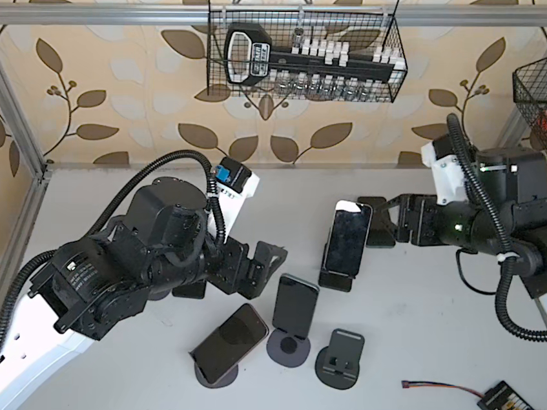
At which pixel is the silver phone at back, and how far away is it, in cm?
(344, 255), 95.4 cm
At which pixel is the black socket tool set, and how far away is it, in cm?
(251, 58), 86.3 cm
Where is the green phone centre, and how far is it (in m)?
(298, 298), 0.797 m
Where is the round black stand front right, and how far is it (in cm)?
(330, 366), 84.5 cm
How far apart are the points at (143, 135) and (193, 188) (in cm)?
75.4
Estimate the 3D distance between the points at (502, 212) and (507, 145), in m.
0.808
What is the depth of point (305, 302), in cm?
79.8
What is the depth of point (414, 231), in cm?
61.5
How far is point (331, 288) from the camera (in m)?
0.996
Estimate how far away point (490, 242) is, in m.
0.546
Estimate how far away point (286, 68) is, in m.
0.871
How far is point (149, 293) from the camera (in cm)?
44.9
